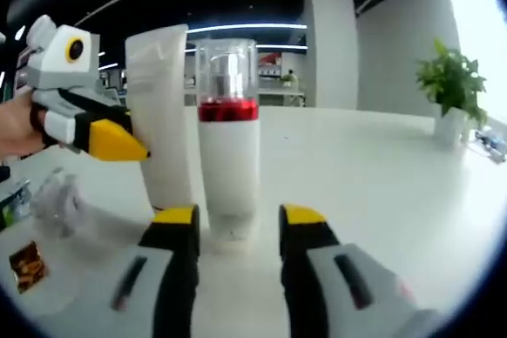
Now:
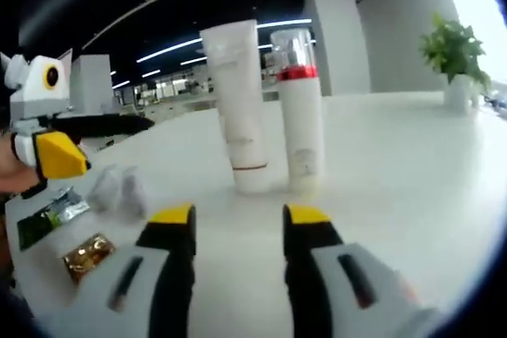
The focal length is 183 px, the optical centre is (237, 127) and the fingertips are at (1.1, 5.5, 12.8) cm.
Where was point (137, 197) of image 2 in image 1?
[65, 213]
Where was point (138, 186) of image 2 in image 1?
[69, 200]
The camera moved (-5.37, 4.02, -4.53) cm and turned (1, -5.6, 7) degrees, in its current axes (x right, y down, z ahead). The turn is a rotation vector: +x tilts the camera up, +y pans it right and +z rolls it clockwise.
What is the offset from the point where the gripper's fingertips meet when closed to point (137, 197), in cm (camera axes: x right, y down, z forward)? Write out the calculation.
Match in image 1: (65, 213)
Lens distortion: too large to triangulate
Depth: about 16.3 cm
Right of the camera: about -10.6 cm
Down from the camera: about 7.5 cm
From the fingertips = (right, down, depth) - fingertips = (-10.6, 7.5, 16.3) - (1.1, 5.5, 12.8) = (-11.7, 2.0, 3.5) cm
Would closing now pinch that exact spot? no
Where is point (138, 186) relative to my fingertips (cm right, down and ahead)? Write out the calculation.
Match in image 1: (69, 200)
Lens distortion: too large to triangulate
Depth: about 19.1 cm
Right of the camera: about -12.2 cm
Down from the camera: about 7.3 cm
From the fingertips = (right, down, depth) - fingertips = (-12.2, 7.3, 19.1) - (1.1, 5.5, 12.8) = (-13.3, 1.8, 6.3) cm
Would closing now pinch that exact spot? no
